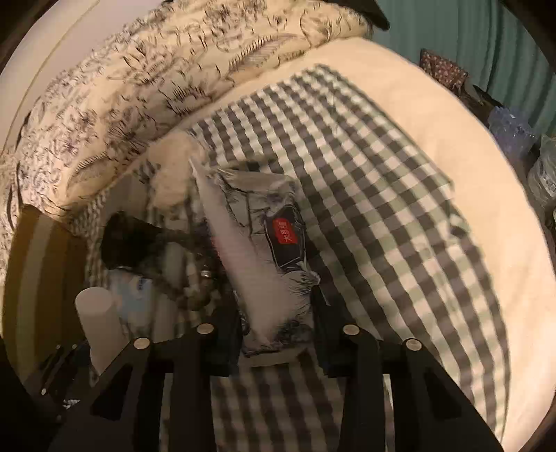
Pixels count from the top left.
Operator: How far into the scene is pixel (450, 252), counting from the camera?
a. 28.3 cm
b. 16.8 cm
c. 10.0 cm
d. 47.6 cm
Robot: c
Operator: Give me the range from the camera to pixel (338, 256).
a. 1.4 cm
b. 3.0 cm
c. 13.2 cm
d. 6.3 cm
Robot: c
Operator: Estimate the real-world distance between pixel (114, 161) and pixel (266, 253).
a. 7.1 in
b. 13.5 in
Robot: b
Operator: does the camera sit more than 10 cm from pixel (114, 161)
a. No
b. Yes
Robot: b
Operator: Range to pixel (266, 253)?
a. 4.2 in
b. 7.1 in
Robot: a
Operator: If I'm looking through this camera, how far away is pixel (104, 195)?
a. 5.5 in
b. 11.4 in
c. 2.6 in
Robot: b
